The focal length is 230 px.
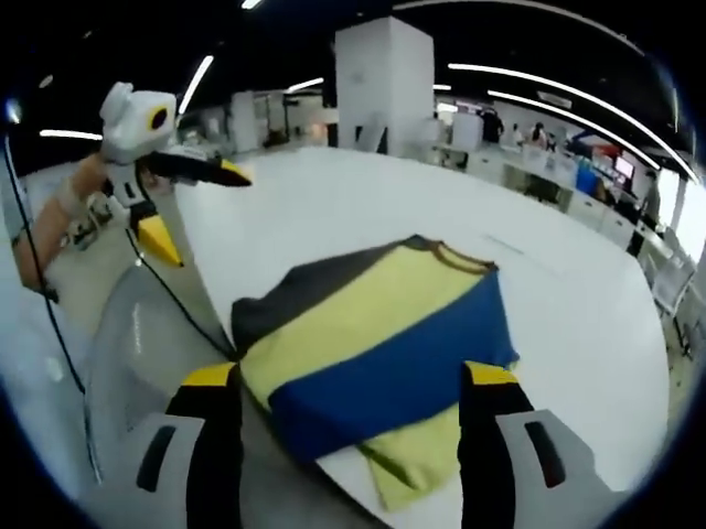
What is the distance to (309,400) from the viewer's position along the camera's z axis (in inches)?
8.09

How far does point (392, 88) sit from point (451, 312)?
2.89m

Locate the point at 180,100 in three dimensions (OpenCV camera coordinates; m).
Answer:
(-3.976, -3.885, 3.377)

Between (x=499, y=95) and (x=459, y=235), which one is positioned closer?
(x=459, y=235)

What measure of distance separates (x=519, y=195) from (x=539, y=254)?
556 mm

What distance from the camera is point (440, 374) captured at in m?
0.24

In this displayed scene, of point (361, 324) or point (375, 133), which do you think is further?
point (375, 133)

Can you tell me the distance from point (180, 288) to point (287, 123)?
19.231ft

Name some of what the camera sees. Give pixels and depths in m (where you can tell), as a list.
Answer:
- white pillar (381, 83): 2.228 m
- garment (375, 342): 0.280 m
- blue band (381, 380)
- black cable (172, 297)

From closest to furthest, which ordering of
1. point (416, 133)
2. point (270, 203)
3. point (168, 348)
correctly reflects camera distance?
point (168, 348)
point (270, 203)
point (416, 133)

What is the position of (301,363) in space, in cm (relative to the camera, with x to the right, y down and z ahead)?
(-5.5, 11.6, 25.5)

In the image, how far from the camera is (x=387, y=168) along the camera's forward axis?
105.0 cm

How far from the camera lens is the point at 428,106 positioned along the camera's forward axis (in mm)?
2603

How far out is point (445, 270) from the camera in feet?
1.31

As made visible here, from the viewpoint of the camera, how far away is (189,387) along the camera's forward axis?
6.8cm

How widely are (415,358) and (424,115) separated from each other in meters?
3.35

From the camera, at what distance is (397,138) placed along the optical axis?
8.371 ft

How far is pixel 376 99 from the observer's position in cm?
240.2
